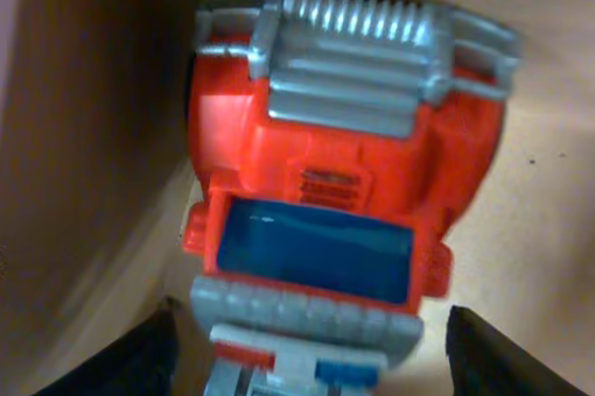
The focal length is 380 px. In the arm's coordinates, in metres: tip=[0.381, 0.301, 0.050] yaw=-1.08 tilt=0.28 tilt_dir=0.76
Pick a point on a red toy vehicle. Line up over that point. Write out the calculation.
Red toy vehicle: at (341, 193)
Where the gripper would land: (301, 330)
Error right in the image: about 0.009 m
Error up in the image: about 0.038 m
Image right, in the arm's axes = (cos(yaw), sin(yaw)) = (cos(-1.08), sin(-1.08)) = (0.471, -0.882)
Image up, in the arm's axes = (-sin(yaw), cos(yaw)) = (0.882, 0.471)
Move = error right * image right + error up * image up = 0.009 * (0.471, -0.882) + 0.038 * (0.882, 0.471) = (0.038, 0.010) m
Goal = tip + move = (0.381, 0.301) + (0.038, 0.010) = (0.419, 0.311) m
Distance to move = sqrt(0.038^2 + 0.010^2) = 0.039 m
Lined up before moving (within 0.02 m)? 0.039 >= 0.02, so no
